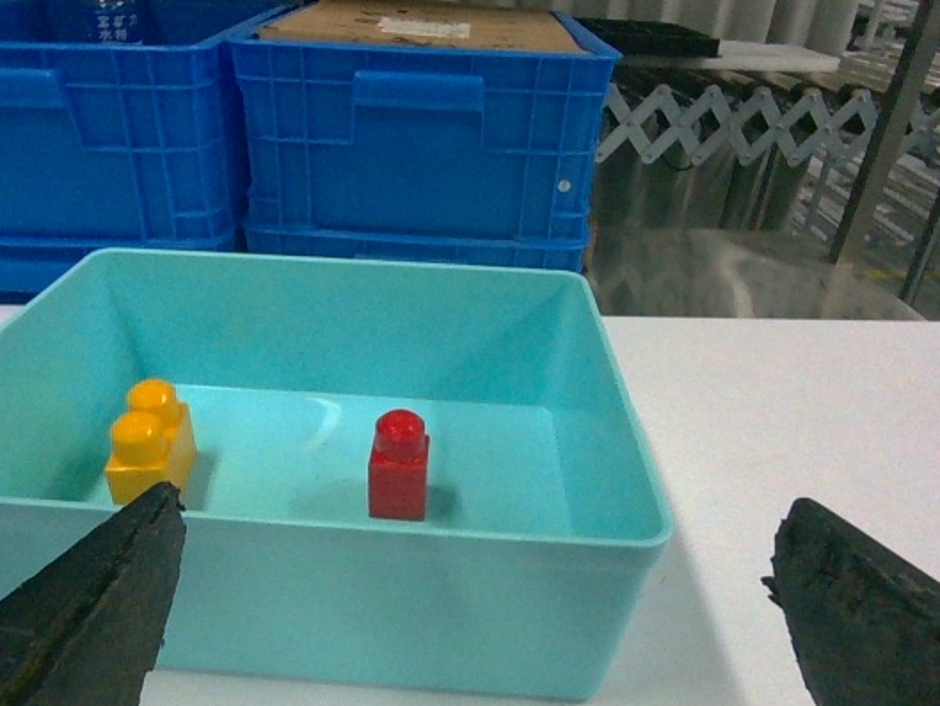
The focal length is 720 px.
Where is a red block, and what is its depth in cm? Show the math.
Location: (398, 465)
Endpoints: (368, 465), (427, 465)
Span in the image = 427 - 368 = 59 px
True span ≈ 3.0 cm
Distance from the camera = focal length * true span / span in the image = 720 * 3.0 / 59 = 36.6 cm
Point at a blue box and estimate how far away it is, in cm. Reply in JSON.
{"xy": [370, 591], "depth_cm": 26.0}
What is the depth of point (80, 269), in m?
0.424
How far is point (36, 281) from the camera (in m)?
0.599
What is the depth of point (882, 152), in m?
1.017
